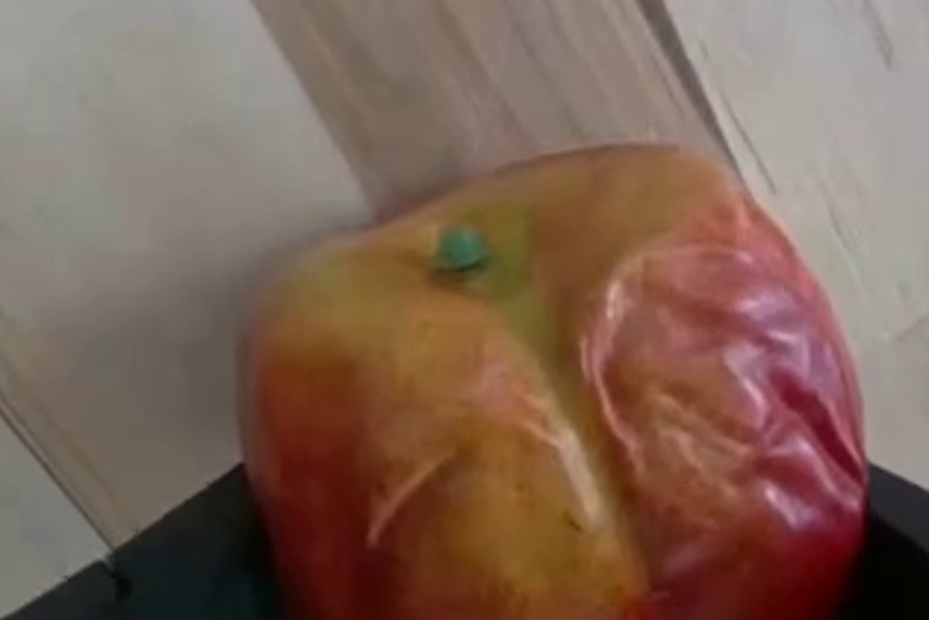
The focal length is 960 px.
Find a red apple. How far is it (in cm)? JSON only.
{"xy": [552, 462], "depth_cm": 7.5}
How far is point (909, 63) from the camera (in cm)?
13.3
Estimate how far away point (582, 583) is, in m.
0.075
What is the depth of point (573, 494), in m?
0.075
